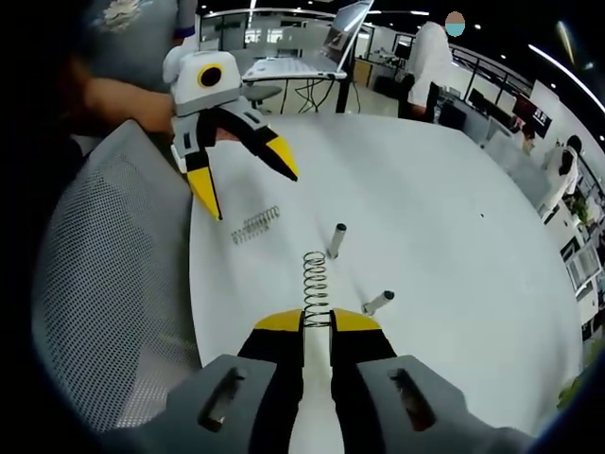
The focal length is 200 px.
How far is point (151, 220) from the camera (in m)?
0.214
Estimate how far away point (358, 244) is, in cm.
27.0
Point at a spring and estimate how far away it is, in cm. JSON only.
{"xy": [255, 226], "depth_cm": 27.2}
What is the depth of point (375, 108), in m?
3.032
